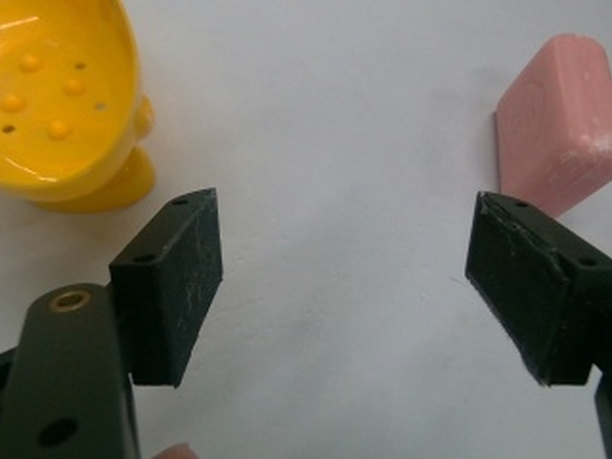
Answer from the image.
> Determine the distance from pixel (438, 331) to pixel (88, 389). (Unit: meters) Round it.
0.14
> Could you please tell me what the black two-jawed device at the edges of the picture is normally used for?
Gripping and holding objects
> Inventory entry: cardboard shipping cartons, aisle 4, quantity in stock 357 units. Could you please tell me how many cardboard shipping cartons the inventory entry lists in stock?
The entry lists 357 units in stock.
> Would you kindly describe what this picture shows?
Two black gripper jaws are open over a pale surface, with a yellow dish with small holes and bumps at the upper left and a pink block with rounded edges at the upper right.
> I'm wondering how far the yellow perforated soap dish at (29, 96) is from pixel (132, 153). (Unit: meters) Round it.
0.04
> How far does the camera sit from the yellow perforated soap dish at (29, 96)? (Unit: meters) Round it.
0.16
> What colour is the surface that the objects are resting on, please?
Pale grey or white
